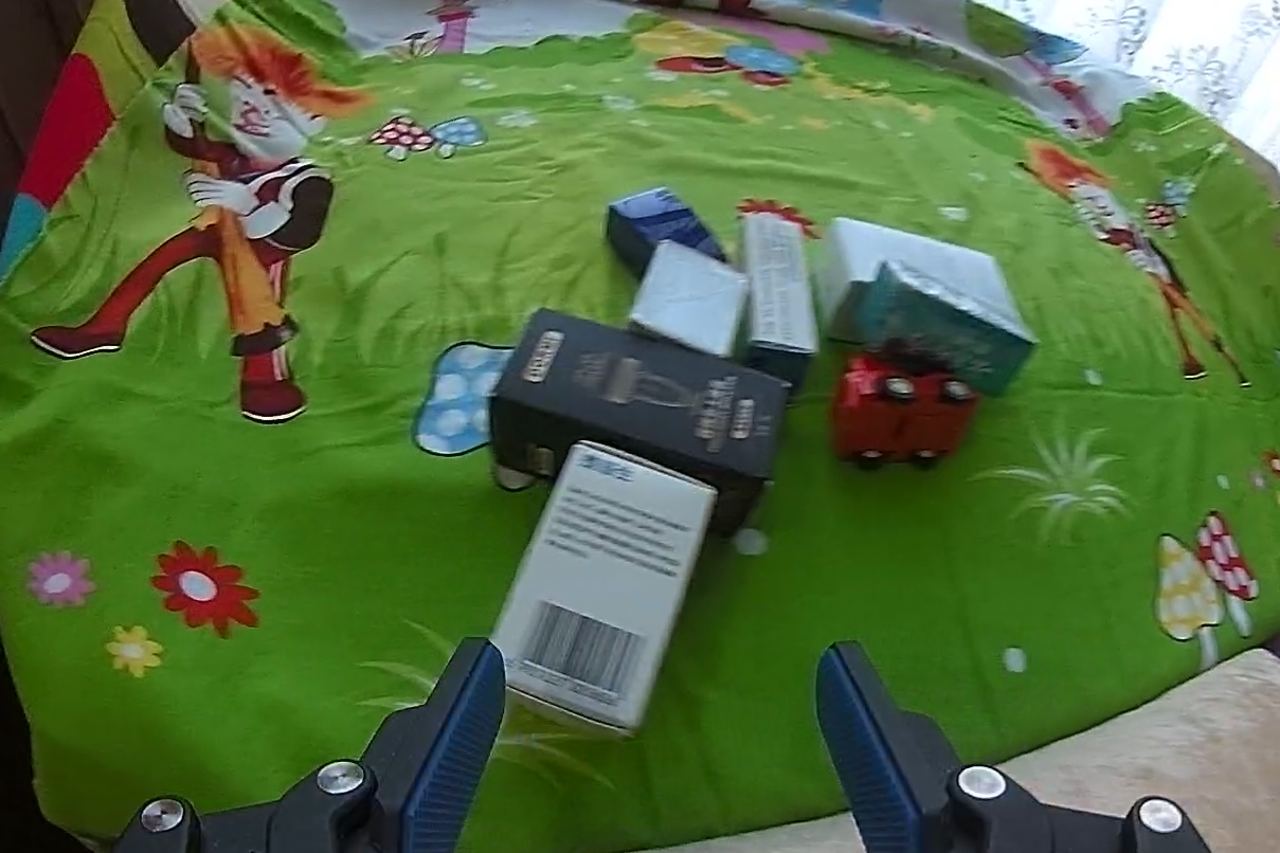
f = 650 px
In the camera's frame, what displacement brings the black box at <700, 414> to where the white barcode box at <582, 634> is? Give left/right, up/down and forward/back. Use millimetres.
Answer:
left by 30, then down by 56, then back by 33
Compared with the green cartoon cloth at <247, 519>, is the white barcode box at <582, 634> further right or left in the photo?
Answer:
right
In terms of the image's left and right, which way does the white barcode box at <582, 634> go to reach the toy vehicle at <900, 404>?
Answer:
right
is the white barcode box at <582, 634> narrow enough for a gripper opening of 20 mm?
Answer:
no
In this photo, which way must the white barcode box at <582, 634> travel vertically to reach the toy vehicle: up or down?
Answer:
up
